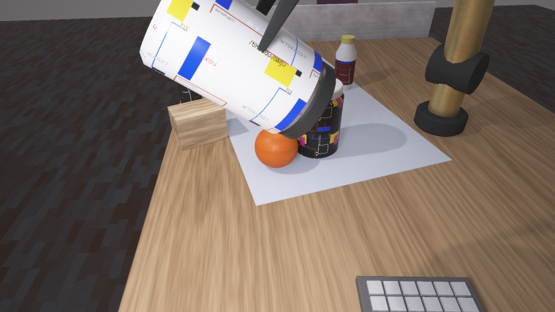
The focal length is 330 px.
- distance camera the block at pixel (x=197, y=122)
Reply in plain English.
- 60.4 cm from the camera.
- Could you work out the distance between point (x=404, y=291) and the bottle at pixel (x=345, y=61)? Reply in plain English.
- Around 55.8 cm.
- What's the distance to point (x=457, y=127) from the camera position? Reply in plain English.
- It's 63.8 cm away.
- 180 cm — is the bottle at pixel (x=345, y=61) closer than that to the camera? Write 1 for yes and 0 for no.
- 1
